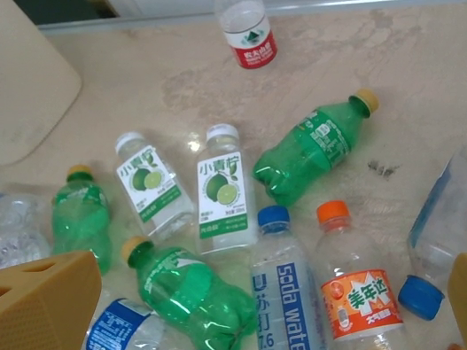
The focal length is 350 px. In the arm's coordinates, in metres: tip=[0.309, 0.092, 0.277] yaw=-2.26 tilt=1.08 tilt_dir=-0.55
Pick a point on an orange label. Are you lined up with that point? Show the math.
Orange label: pixel (360, 304)
Going straight down, the gripper lands at: (343, 341)
Error right in the picture ≈ 0.017 m
Error up in the picture ≈ 0.024 m
Picture right, in the arm's axes = (cos(yaw), sin(yaw)) = (cos(-2.26), sin(-2.26)) = (-0.636, -0.772)
Picture up, in the arm's axes = (-sin(yaw), cos(yaw)) = (0.772, -0.636)
Move = error right * picture right + error up * picture up = 0.017 * (-0.636, -0.772) + 0.024 * (0.772, -0.636) = (0.008, -0.028) m
Target = tip + move = (0.309, 0.092) + (0.008, -0.028) = (0.317, 0.064) m
Length of the move = sqrt(0.008^2 + (-0.028)^2) = 0.029 m
Lined up (within 0.02 m)? 0.029 >= 0.02, so no
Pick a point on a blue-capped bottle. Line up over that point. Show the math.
Blue-capped bottle: pixel (291, 327)
Going straight down, the gripper lands at: (343, 341)
Error right in the picture ≈ -0.038 m
Error up in the picture ≈ 0.010 m
Picture right, in the arm's axes = (cos(yaw), sin(yaw)) = (cos(-2.26), sin(-2.26)) = (-0.636, -0.772)
Picture up, in the arm's axes = (-sin(yaw), cos(yaw)) = (0.772, -0.636)
Move = error right * picture right + error up * picture up = -0.038 * (-0.636, -0.772) + 0.010 * (0.772, -0.636) = (0.032, 0.023) m
Target = tip + move = (0.309, 0.092) + (0.032, 0.023) = (0.341, 0.115) m
Length of the move = sqrt(0.032^2 + 0.023^2) = 0.039 m
Lined up before moving (within 0.02 m)? 0.039 >= 0.02, so no
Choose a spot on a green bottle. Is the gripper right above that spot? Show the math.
Green bottle: pixel (317, 144)
Going straight down, the gripper lands at: (343, 341)
Error right in the picture ≈ -0.007 m
Error up in the picture ≈ 0.175 m
Picture right, in the arm's axes = (cos(yaw), sin(yaw)) = (cos(-2.26), sin(-2.26)) = (-0.636, -0.772)
Picture up, in the arm's axes = (-sin(yaw), cos(yaw)) = (0.772, -0.636)
Move = error right * picture right + error up * picture up = -0.007 * (-0.636, -0.772) + 0.175 * (0.772, -0.636) = (0.140, -0.106) m
Target = tip + move = (0.309, 0.092) + (0.140, -0.106) = (0.449, -0.014) m
Length of the move = sqrt(0.140^2 + (-0.106)^2) = 0.176 m
Lined up (within 0.02 m)? 0.176 >= 0.02, so no
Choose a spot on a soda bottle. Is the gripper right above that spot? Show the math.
Soda bottle: pixel (461, 213)
Going straight down, the gripper lands at: (343, 341)
Error right in the picture ≈ 0.107 m
Error up in the picture ≈ 0.092 m
Picture right, in the arm's axes = (cos(yaw), sin(yaw)) = (cos(-2.26), sin(-2.26)) = (-0.636, -0.772)
Picture up, in the arm's axes = (-sin(yaw), cos(yaw)) = (0.772, -0.636)
Move = error right * picture right + error up * picture up = 0.107 * (-0.636, -0.772) + 0.092 * (0.772, -0.636) = (0.003, -0.141) m
Target = tip + move = (0.309, 0.092) + (0.003, -0.141) = (0.312, -0.049) m
Length of the move = sqrt(0.003^2 + (-0.141)^2) = 0.141 m
Lined up (within 0.02 m)? 0.141 >= 0.02, so no
